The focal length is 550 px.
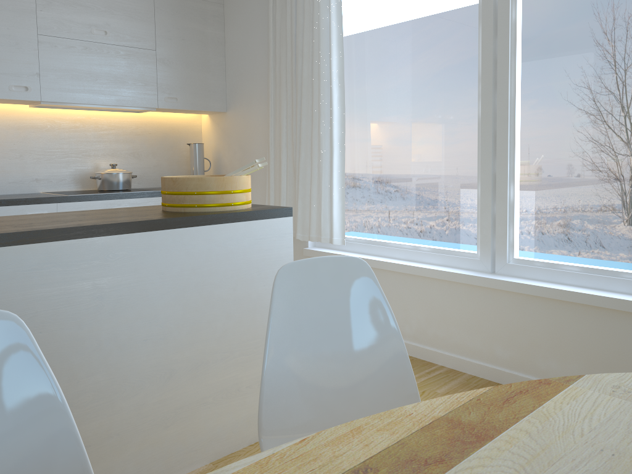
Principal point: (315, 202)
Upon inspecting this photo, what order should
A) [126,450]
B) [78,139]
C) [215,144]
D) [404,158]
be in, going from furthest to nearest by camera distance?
1. [215,144]
2. [78,139]
3. [404,158]
4. [126,450]

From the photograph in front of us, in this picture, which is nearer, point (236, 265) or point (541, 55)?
point (236, 265)

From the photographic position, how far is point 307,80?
11.7ft

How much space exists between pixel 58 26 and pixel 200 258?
237 centimetres

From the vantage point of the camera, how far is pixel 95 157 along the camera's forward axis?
411cm

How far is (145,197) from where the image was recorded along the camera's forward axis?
12.4 ft

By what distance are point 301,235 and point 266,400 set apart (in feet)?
7.87

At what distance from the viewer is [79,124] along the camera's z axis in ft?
13.2

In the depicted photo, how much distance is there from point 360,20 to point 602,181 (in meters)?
1.76

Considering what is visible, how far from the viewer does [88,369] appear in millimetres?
1752

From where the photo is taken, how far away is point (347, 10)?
3.52m

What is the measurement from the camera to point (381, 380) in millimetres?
1374

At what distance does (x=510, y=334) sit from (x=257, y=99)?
2443 mm

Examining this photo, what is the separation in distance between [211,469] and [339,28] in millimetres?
2555

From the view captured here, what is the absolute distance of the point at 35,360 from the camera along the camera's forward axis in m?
0.96

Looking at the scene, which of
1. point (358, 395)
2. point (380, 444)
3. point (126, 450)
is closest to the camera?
point (380, 444)

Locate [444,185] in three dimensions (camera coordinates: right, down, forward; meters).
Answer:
(0.72, -0.10, 3.07)

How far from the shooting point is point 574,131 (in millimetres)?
2529

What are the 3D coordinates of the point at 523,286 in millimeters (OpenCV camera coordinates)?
(990, 402, 2612)

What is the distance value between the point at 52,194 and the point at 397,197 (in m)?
2.24

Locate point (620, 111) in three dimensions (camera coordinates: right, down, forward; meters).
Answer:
(1.33, -0.40, 2.38)

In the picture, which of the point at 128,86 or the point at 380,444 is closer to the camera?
the point at 380,444

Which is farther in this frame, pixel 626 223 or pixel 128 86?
pixel 128 86
